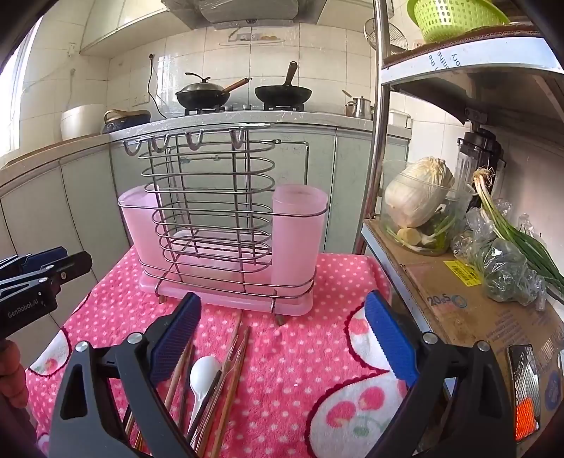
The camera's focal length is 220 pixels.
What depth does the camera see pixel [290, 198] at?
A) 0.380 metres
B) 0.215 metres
B) 0.215 metres
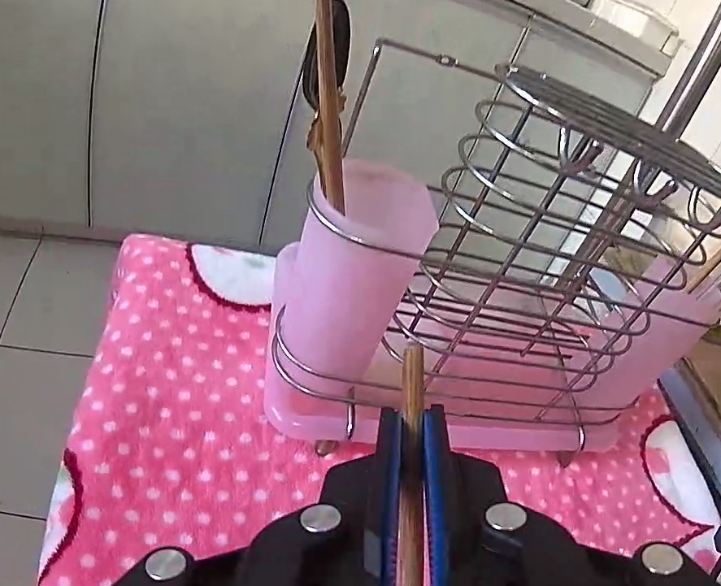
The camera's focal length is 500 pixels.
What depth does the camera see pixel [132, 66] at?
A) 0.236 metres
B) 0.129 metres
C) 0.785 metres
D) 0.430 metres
C) 0.785 metres
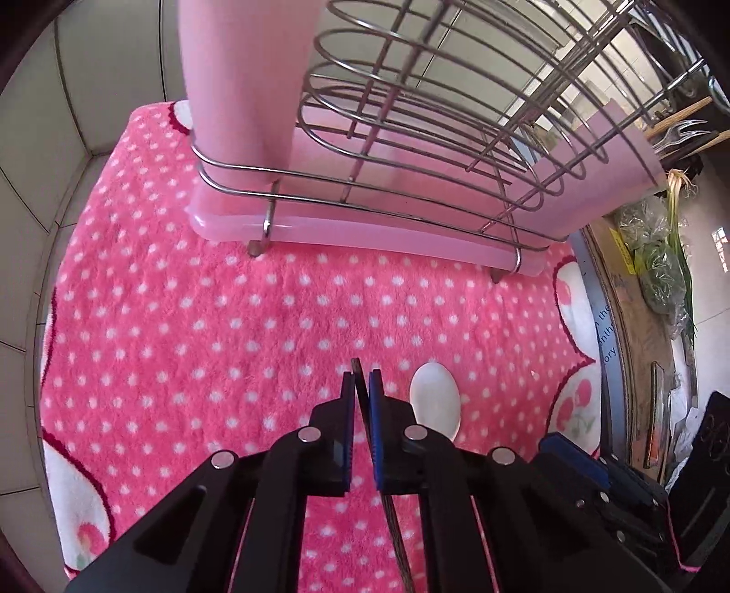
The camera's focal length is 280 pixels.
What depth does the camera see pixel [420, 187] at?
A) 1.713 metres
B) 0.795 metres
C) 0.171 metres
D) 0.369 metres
C) 0.171 metres
